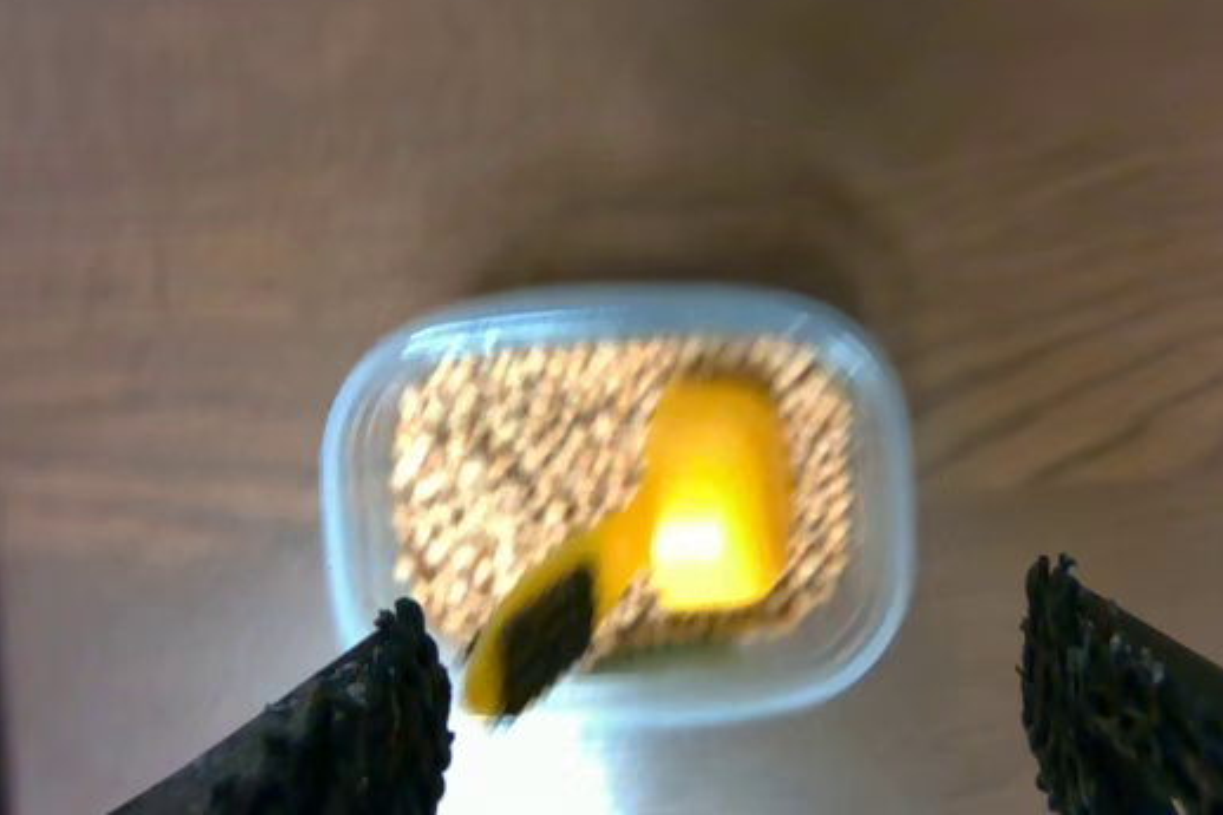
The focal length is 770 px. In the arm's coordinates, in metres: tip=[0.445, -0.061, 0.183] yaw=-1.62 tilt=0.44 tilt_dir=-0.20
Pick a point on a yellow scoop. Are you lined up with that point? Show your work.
Yellow scoop: at (700, 530)
Where the gripper would land: (677, 516)
Offset right in the picture: about 0.006 m
Offset up in the picture: about -0.003 m
Picture right, in the arm's axes = (cos(yaw), sin(yaw)) = (cos(-1.62), sin(-1.62)) = (-0.049, -0.999)
Picture up, in the arm's axes = (-sin(yaw), cos(yaw)) = (0.999, -0.049)
Move = offset right * picture right + offset up * picture up = 0.006 * (-0.049, -0.999) + (-0.003) * (0.999, -0.049) = (-0.003, -0.006) m
Target = tip + move = (0.445, -0.061) + (-0.003, -0.006) = (0.442, -0.067) m
Distance to move = sqrt((-0.003)^2 + (-0.006)^2) = 0.007 m
Lined up (within 0.02 m)? 0.007 < 0.02, so yes
